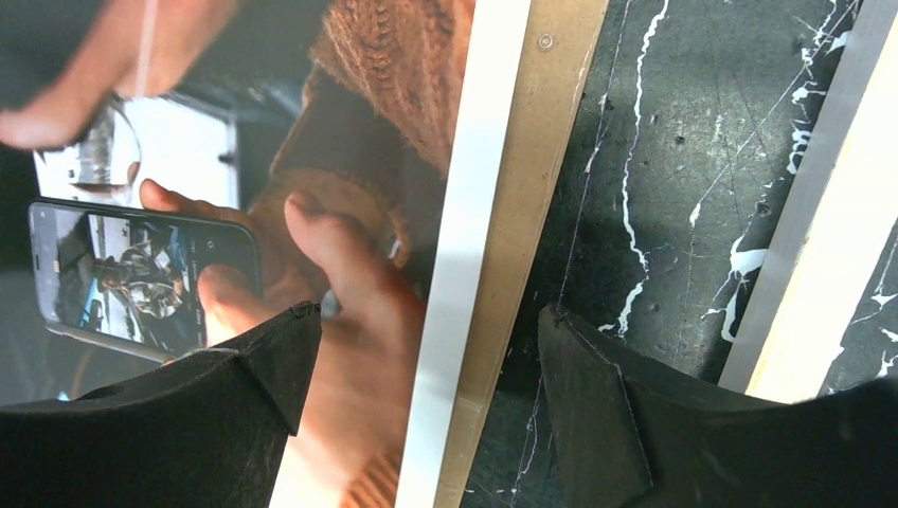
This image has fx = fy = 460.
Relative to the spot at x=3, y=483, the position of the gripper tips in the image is higher.
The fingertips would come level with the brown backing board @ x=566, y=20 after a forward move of 5.2 cm.
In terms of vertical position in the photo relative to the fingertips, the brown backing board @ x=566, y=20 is further up.
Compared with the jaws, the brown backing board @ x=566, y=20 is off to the right.
